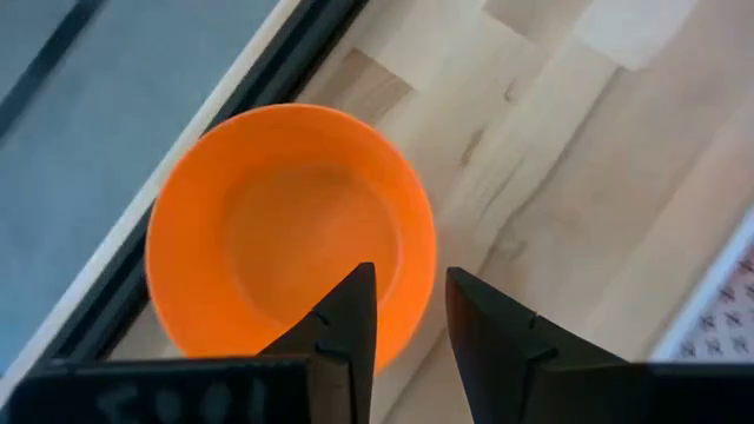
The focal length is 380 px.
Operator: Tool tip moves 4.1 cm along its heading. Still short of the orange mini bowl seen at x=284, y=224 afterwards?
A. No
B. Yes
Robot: B
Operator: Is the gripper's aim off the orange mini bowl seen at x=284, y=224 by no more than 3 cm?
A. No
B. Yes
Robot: A
